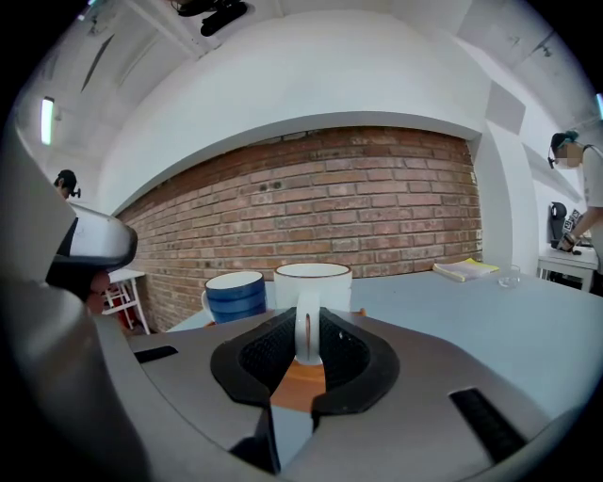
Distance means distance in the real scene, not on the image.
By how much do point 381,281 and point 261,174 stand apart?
694 millimetres

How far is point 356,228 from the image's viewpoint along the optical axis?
0.565 metres

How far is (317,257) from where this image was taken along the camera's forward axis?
23.39 inches

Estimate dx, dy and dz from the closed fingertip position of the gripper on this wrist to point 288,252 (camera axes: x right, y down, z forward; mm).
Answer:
(-75, 7, 506)

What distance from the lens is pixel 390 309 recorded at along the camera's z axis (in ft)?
1.059

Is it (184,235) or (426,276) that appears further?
(184,235)

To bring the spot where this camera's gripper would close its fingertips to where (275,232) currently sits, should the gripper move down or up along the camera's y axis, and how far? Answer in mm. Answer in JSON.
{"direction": "up", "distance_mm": 79}

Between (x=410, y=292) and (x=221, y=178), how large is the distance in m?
0.956

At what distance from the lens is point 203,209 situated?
2.218 ft

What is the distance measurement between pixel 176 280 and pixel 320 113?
4.054 feet

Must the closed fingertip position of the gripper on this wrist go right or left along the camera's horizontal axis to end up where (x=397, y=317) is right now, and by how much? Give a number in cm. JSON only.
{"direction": "right", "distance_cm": 21.9}

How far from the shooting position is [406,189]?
0.523 metres

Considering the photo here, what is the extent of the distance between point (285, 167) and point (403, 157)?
20.98 inches

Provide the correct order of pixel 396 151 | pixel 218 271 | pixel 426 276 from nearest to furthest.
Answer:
pixel 426 276
pixel 396 151
pixel 218 271

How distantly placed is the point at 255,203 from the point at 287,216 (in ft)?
0.554

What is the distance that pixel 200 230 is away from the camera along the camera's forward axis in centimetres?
68.5

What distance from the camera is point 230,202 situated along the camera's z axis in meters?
0.646

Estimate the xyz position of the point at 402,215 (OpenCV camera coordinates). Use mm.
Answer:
(398, -100, 531)

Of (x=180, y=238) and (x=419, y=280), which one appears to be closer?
(x=419, y=280)

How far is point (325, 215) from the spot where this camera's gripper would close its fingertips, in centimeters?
50.5

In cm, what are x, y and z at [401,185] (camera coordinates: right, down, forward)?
(40.1, -22.7, 52.6)

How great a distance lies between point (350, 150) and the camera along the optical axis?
55.1cm

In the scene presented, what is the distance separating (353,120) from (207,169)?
0.779 meters

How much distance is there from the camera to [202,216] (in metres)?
0.679

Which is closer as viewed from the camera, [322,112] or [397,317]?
[397,317]

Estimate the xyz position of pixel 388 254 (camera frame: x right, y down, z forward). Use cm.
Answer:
(33.7, 6.6, 54.8)

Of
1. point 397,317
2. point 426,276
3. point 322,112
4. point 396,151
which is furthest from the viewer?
point 396,151
